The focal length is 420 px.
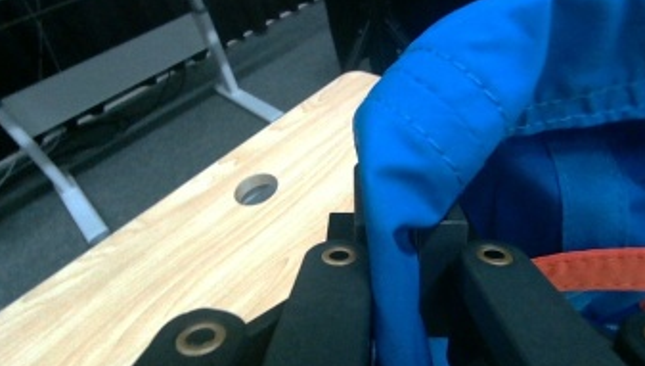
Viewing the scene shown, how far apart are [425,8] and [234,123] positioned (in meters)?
0.859

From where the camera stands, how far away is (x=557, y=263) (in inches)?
3.61

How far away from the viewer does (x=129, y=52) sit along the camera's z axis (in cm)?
154.1

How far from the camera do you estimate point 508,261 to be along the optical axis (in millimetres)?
72

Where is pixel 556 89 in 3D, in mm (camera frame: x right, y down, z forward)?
(54, -22, 92)

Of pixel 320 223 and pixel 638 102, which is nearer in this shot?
pixel 638 102

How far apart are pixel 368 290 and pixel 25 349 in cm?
43.0

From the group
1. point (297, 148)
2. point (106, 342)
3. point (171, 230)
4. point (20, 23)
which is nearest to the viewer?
point (106, 342)

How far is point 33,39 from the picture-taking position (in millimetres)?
1519

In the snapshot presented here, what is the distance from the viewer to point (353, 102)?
0.549 metres

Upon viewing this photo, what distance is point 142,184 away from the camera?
1.541 meters

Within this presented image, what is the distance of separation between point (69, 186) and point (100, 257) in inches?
52.03

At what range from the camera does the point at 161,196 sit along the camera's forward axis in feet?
4.814

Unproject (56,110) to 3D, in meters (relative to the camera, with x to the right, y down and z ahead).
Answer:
(-0.912, -0.251, 1.481)

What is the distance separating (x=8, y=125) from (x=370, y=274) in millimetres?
1648

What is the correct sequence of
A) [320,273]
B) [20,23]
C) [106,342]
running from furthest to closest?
[20,23]
[106,342]
[320,273]

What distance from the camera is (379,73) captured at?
1.555 meters

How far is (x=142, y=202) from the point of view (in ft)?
4.814

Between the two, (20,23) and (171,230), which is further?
(20,23)

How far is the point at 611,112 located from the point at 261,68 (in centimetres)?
201.6

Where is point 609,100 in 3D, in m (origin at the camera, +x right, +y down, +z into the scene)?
(0.062, -0.018, 0.084)

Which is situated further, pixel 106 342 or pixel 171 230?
pixel 171 230

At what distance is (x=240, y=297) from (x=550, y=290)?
33.3cm
